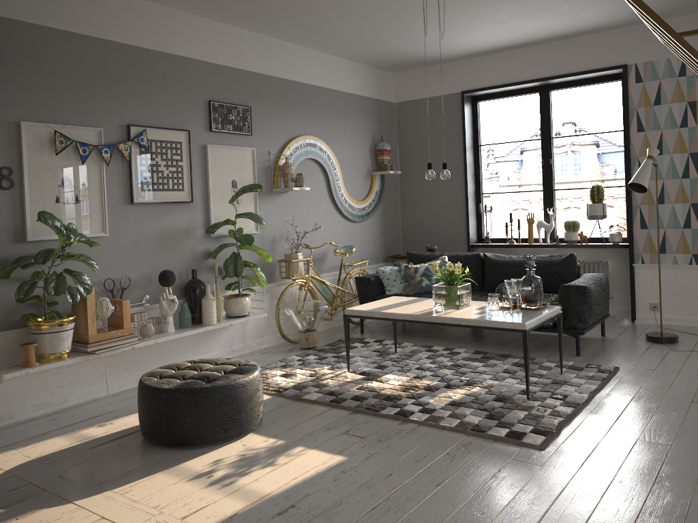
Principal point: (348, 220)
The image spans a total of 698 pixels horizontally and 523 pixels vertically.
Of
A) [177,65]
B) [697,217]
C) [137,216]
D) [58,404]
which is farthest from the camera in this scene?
[697,217]

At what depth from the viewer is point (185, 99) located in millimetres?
5062

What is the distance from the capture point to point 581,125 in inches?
1423

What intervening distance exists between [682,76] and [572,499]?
474 centimetres

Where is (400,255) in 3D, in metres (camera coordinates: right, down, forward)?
(0.65, 0.44, 7.65)

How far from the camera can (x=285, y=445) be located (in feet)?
10.8

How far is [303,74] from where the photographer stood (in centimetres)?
631

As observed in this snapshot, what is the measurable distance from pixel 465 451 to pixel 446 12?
382 centimetres

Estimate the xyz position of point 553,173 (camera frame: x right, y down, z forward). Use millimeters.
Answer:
(2305, -531, 6808)

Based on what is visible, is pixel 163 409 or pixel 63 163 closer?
pixel 163 409

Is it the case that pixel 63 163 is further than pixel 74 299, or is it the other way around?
pixel 63 163

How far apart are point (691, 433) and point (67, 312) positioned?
3952 mm

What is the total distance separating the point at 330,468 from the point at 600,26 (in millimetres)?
5109

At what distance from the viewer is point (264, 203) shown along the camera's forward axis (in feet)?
19.0

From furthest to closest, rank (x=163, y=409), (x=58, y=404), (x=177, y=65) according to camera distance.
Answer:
(x=177, y=65) > (x=58, y=404) > (x=163, y=409)

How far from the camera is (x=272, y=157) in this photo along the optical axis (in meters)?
5.90

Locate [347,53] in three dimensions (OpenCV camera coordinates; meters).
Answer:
(-0.02, -1.84, 6.65)

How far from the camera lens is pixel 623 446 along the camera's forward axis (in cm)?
310

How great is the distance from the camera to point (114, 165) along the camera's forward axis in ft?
14.8

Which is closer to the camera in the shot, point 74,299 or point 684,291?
point 74,299

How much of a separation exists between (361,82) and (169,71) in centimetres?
278

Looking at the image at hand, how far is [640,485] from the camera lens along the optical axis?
2.67m

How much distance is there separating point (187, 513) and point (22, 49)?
3.14 metres
